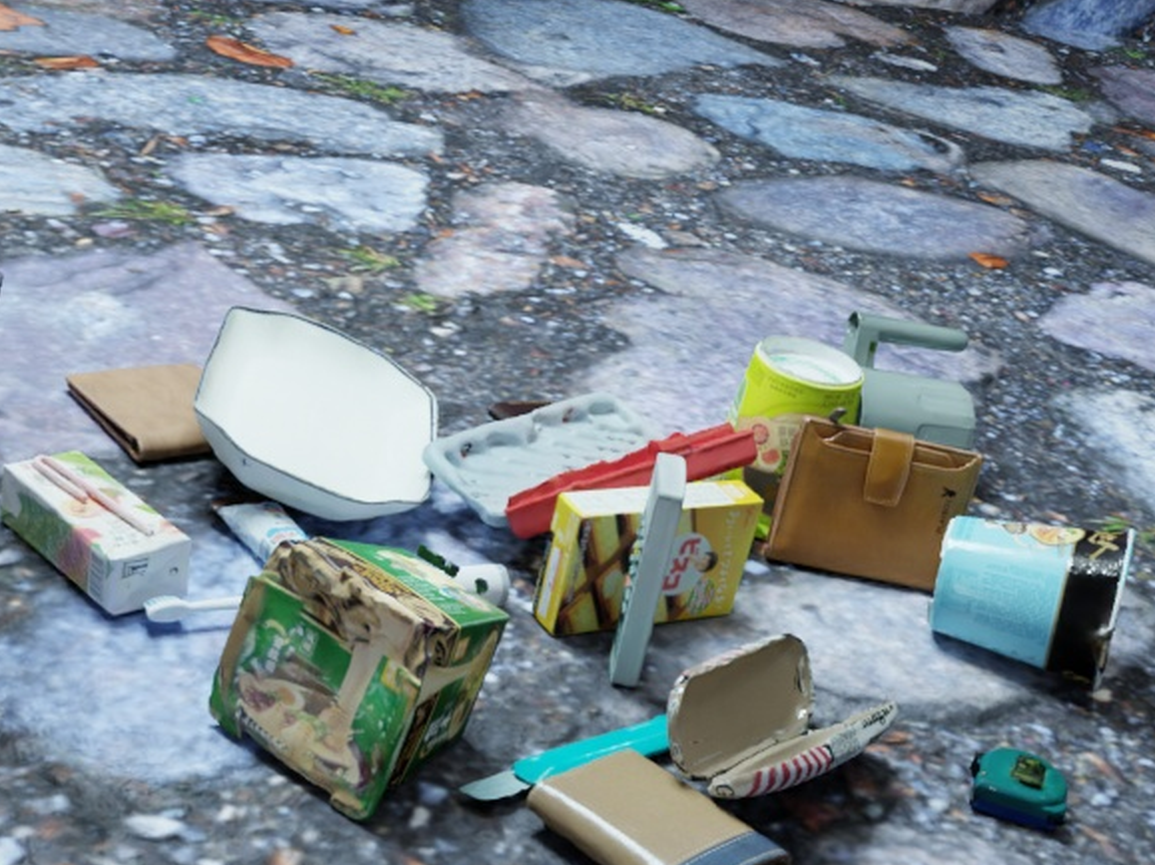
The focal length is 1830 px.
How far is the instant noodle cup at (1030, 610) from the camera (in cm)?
121.7
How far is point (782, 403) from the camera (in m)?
1.26
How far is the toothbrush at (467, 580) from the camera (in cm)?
107.1
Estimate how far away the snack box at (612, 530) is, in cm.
114.3
